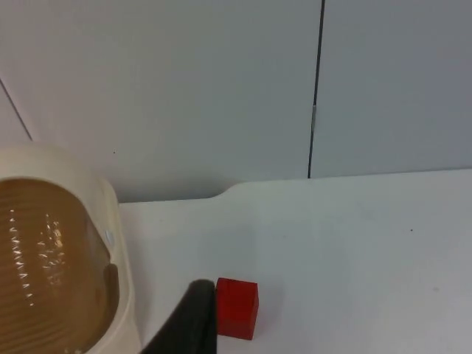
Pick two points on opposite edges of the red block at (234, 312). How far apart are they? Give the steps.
Real size ≈ 6.5 cm
Edges: (231, 335), (239, 281)
Apparent size = √((239 − 231)² + (335 − 281)²) = 55 px
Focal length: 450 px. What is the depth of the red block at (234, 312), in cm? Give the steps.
Distance = focal length × real size ÷ apparent size = 450 × 6.5 ÷ 55 = 53.2 cm
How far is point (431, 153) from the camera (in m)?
0.697
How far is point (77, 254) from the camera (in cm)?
41.9
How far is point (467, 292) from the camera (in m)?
0.567
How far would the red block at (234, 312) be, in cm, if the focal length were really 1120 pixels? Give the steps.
Distance = focal length × real size ÷ apparent size = 1120 × 6.5 ÷ 55 = 132.4 cm
